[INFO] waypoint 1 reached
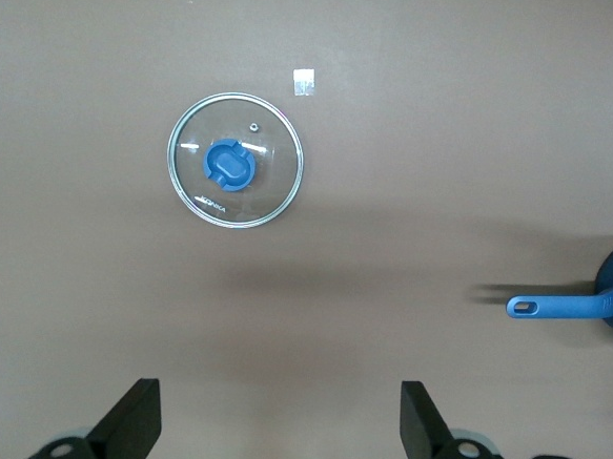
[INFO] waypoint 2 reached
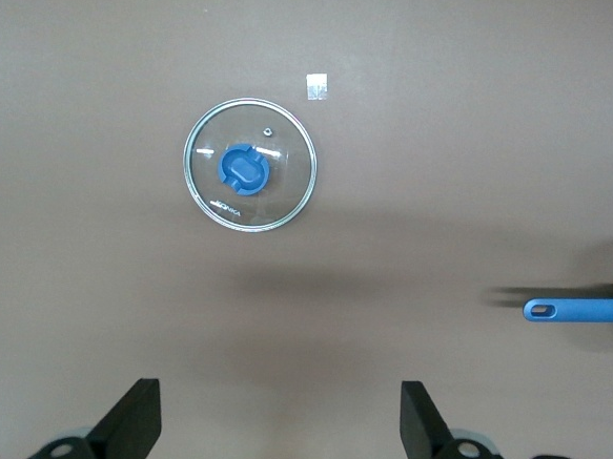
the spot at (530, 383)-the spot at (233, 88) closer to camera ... the spot at (233, 88)
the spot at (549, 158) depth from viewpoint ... 527 mm
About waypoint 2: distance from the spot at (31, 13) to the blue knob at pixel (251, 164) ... 328 mm
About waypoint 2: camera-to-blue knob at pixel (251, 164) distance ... 482 mm
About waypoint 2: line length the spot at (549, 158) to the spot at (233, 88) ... 417 mm
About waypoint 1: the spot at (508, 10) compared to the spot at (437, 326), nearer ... the spot at (508, 10)
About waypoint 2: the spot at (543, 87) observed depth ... 508 mm
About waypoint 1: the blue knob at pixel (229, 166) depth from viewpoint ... 478 mm
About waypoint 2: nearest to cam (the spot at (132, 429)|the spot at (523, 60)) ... the spot at (132, 429)
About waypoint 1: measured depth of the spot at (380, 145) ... 528 mm
